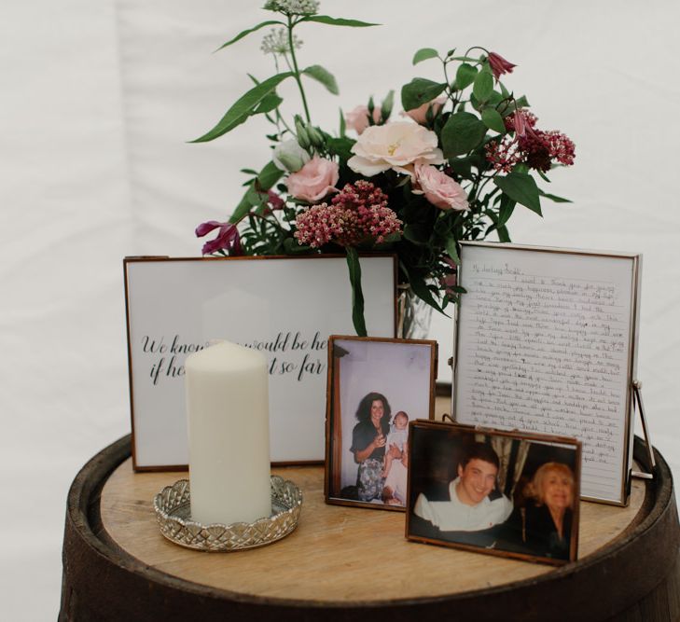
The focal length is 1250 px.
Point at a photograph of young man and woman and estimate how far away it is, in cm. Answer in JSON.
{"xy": [493, 491], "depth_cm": 103.2}
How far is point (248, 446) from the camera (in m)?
1.063
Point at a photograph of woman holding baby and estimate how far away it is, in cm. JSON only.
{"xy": [374, 416], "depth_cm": 115.2}
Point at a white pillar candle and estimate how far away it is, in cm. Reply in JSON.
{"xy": [228, 435], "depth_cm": 105.3}
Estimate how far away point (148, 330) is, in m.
1.226
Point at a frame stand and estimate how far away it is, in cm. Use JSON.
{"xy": [645, 431], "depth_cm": 117.0}
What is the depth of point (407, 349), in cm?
114.5
